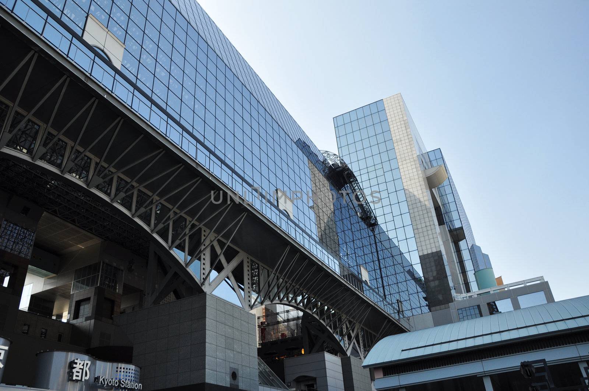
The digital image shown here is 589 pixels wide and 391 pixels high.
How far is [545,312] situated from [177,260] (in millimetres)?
21185

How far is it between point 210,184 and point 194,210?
293cm

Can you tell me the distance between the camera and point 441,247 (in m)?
73.8

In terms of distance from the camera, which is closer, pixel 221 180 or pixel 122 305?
pixel 221 180

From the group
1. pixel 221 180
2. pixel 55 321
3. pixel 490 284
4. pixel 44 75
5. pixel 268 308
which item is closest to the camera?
pixel 44 75

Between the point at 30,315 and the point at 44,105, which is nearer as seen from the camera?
the point at 44,105

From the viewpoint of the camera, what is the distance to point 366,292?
55.1m

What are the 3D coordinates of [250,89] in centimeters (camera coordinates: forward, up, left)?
(4391, 1027, 428)

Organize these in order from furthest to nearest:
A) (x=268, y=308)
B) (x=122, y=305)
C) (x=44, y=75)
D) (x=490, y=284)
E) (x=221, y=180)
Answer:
(x=490, y=284) > (x=268, y=308) > (x=122, y=305) > (x=221, y=180) > (x=44, y=75)

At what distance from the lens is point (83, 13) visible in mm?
24266

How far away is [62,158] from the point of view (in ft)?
74.4

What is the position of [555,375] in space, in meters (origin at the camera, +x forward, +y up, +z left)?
(22.95, -9.08, -13.17)

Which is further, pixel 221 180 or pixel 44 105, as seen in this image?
pixel 221 180

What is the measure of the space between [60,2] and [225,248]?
54.3 feet

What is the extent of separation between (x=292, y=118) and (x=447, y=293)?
118ft

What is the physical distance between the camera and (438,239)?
7488 centimetres

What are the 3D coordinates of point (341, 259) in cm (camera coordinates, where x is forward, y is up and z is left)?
(5559, -778, -569)

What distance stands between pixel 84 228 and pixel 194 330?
1805 cm

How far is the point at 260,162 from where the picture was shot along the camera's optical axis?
40.0m

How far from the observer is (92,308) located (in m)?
36.8

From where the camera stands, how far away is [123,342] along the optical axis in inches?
1093

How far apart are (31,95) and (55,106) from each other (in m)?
1.20

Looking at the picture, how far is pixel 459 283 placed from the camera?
246 ft
